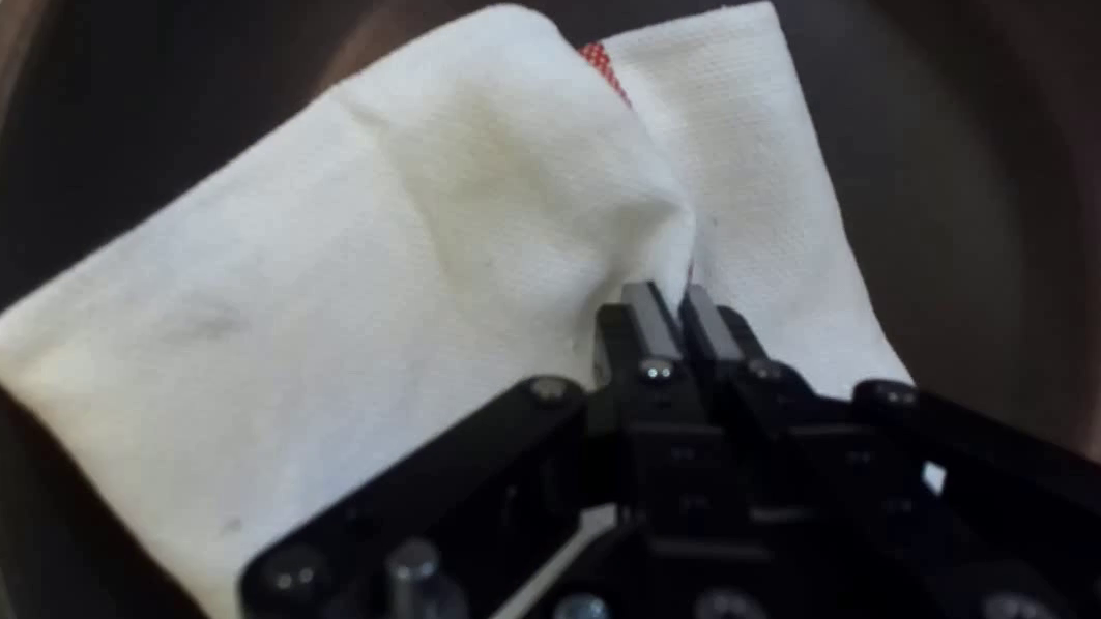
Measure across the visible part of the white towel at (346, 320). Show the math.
Actual span ~ 17.3 cm
Edge pixels: (50, 428), (818, 149)
Span in the image = sqrt((818 - 50)**2 + (428 - 149)**2) = 817 px
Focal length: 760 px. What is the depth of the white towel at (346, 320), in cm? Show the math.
Distance from the camera = focal length * actual span / span in the image = 760 * 17.3 / 817 = 16.1 cm
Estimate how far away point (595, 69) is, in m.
0.17
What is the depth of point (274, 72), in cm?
17.6
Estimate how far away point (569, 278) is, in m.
0.17
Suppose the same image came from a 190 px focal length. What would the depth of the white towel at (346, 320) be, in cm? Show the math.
Distance from the camera = focal length * actual span / span in the image = 190 * 17.3 / 817 = 4.0 cm
